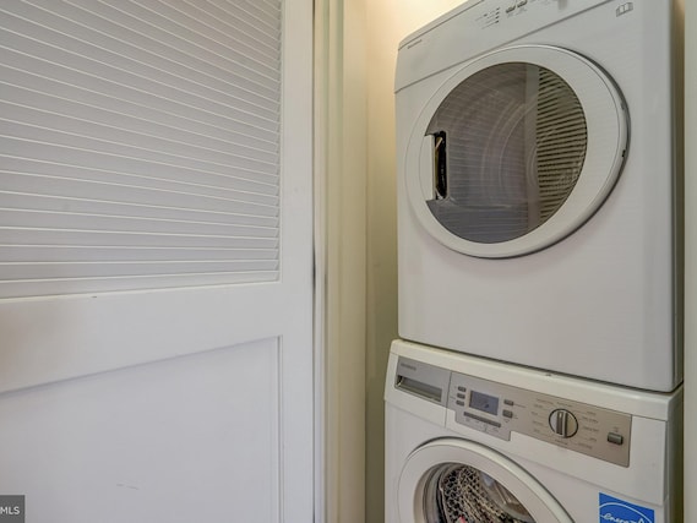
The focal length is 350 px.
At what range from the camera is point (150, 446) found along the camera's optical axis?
744mm

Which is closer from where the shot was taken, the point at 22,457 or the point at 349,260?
the point at 22,457

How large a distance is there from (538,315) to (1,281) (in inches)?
38.8

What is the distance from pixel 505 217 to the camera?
0.82 meters

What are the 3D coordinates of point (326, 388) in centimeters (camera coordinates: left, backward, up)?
(7, -109, -39)

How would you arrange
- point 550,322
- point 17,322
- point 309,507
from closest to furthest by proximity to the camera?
point 17,322 < point 550,322 < point 309,507

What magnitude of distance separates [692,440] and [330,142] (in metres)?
1.01

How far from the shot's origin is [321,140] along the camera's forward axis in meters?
1.09

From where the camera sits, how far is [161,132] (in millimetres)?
747

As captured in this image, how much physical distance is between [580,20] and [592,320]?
57 centimetres

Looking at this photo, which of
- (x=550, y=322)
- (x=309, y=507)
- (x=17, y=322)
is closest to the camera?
(x=17, y=322)

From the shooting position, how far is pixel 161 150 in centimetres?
75

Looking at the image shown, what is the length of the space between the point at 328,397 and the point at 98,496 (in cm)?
60

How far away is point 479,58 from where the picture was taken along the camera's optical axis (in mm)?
834

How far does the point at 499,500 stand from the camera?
33.9 inches

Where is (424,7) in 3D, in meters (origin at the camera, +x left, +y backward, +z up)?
(-0.30, -1.41, 1.00)

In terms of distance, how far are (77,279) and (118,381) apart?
22cm

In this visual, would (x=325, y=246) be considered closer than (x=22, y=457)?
No

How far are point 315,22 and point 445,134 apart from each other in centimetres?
57

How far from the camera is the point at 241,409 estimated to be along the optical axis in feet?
3.01

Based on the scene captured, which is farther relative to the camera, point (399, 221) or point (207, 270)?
point (399, 221)

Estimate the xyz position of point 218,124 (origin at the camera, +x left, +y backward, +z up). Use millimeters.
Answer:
(321, -857, 338)

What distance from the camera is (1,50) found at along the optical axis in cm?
55
